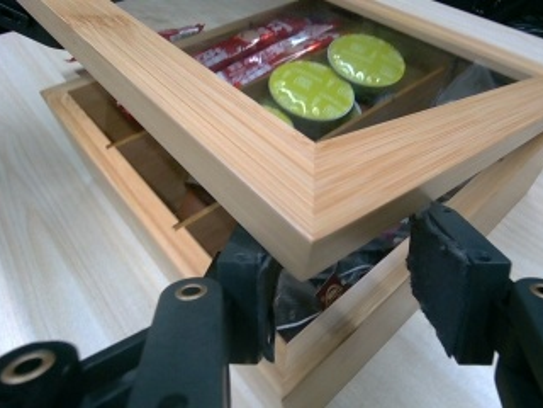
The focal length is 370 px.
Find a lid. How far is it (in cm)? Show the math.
Pixel: (313, 94)
Opposite edges: (270, 77), (352, 104)
Span in pixels = √((352 − 270)² + (104 − 77)²) = 86 px
True span ≈ 5.3 cm
Distance = focal length × true span / span in pixels = 370 × 5.3 / 86 = 22.8 cm
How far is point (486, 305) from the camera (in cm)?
7.0
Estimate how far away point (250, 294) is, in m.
0.072
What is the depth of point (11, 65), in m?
0.385
